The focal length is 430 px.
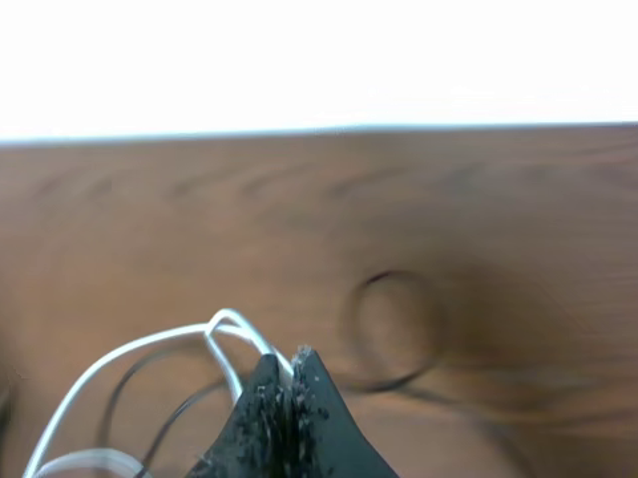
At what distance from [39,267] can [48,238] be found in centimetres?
4.1

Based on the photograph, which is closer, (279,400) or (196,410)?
(279,400)

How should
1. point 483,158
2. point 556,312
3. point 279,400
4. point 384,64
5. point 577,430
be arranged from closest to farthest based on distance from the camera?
point 279,400
point 577,430
point 556,312
point 384,64
point 483,158

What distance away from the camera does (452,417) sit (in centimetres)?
38.8

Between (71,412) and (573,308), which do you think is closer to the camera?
(71,412)

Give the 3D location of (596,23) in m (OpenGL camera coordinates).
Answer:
(0.266, 0.209, -0.440)

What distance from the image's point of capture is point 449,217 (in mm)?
495

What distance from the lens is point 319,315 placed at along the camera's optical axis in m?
0.442

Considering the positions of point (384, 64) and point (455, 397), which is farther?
point (384, 64)

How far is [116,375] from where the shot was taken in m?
0.417

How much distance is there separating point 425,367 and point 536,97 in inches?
13.18

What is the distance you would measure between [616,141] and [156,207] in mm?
555

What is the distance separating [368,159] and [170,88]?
0.265 meters

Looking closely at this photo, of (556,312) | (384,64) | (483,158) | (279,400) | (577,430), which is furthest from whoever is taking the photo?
(483,158)

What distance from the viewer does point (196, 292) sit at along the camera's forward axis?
46.1 cm

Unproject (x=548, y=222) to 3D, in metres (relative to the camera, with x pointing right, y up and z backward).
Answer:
(0.243, 0.018, -0.485)

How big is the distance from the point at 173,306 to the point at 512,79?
448 mm

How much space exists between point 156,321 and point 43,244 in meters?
0.196

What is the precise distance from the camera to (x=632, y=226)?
1.569 feet

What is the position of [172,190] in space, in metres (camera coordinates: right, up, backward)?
(-0.189, 0.062, -0.536)

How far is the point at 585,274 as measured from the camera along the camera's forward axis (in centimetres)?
45.2

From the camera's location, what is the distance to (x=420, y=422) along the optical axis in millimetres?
386

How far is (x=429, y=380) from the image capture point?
0.405m
